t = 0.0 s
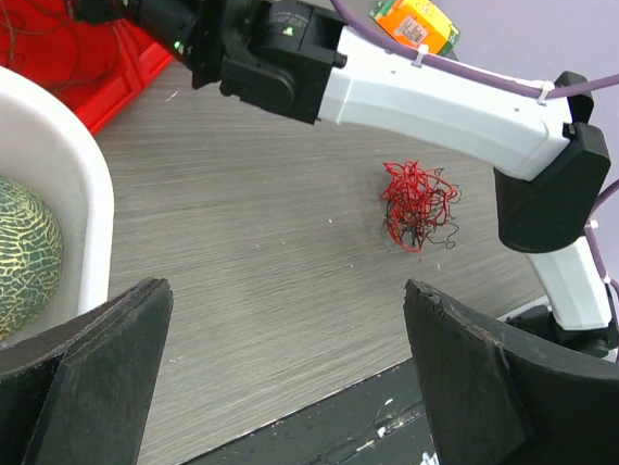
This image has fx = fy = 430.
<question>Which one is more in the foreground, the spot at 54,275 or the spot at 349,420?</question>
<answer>the spot at 54,275</answer>
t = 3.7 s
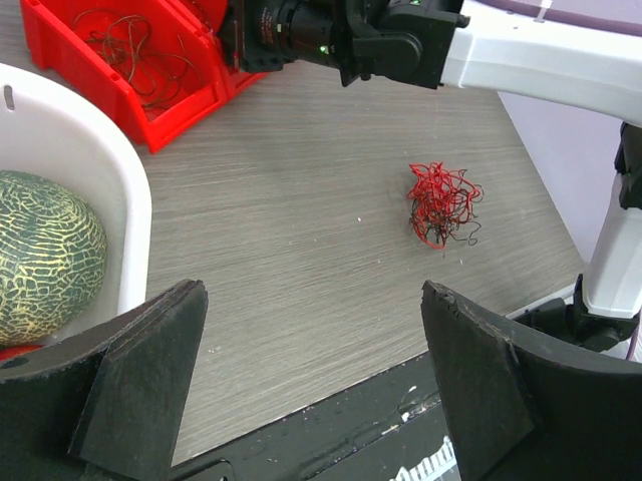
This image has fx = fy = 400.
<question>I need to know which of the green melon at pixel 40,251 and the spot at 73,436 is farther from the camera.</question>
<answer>the green melon at pixel 40,251</answer>
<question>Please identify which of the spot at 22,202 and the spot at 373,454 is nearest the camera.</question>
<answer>the spot at 22,202</answer>
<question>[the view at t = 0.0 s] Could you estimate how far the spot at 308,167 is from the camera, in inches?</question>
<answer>about 21.9 inches</answer>
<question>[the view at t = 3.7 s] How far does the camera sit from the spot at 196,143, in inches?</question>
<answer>about 17.7 inches</answer>
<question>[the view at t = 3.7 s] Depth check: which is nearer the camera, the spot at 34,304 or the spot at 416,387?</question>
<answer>the spot at 34,304</answer>
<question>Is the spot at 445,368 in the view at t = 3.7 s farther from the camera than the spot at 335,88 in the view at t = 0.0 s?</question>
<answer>nope</answer>
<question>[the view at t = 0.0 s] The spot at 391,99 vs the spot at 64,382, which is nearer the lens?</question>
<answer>the spot at 64,382</answer>
